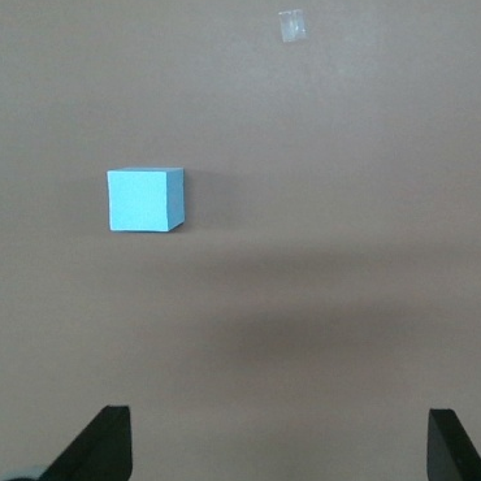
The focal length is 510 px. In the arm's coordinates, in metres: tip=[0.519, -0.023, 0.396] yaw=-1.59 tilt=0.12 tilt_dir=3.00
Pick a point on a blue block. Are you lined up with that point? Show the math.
Blue block: pixel (146, 195)
Going straight down, the gripper lands at: (309, 210)
Error right in the image ≈ -0.161 m
Error up in the image ≈ 0.028 m
Image right, in the arm's axes = (cos(yaw), sin(yaw)) = (cos(-1.59), sin(-1.59)) = (-0.019, -1.000)
Image up, in the arm's axes = (-sin(yaw), cos(yaw)) = (1.000, -0.019)
Move = error right · image right + error up · image up = -0.161 · (-0.019, -1.000) + 0.028 · (1.000, -0.019) = (0.031, 0.160) m
Target = tip + move = (0.519, -0.023) + (0.031, 0.160) = (0.550, 0.137) m
Distance to move = √(0.031² + 0.160²) = 0.163 m
Lined up (within 0.02 m)? 0.163 ≥ 0.02, so no
